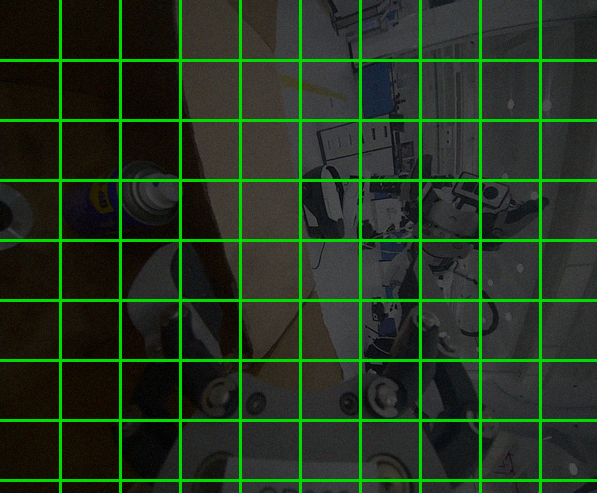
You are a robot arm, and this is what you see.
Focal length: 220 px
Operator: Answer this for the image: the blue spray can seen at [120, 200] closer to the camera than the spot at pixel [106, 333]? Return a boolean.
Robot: true
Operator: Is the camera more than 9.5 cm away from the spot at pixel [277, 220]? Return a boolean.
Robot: true
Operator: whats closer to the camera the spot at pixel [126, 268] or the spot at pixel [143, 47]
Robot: spot at pixel [143, 47]
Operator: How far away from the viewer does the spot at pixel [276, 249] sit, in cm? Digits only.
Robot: 17.6
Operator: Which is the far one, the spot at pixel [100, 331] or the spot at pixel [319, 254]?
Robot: spot at pixel [319, 254]
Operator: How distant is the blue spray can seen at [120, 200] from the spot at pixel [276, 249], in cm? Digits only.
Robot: 10.5
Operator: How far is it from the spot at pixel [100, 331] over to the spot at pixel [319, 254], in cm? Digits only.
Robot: 240.7
